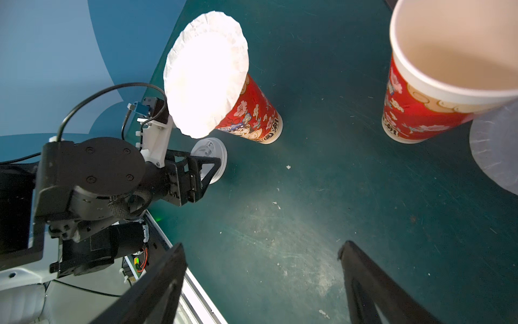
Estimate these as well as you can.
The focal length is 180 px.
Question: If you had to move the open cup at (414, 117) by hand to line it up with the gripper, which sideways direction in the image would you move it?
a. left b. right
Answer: a

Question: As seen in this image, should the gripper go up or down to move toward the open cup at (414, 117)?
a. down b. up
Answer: b

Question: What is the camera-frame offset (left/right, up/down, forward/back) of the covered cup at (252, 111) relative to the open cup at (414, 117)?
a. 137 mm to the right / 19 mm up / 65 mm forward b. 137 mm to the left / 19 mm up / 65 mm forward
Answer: b

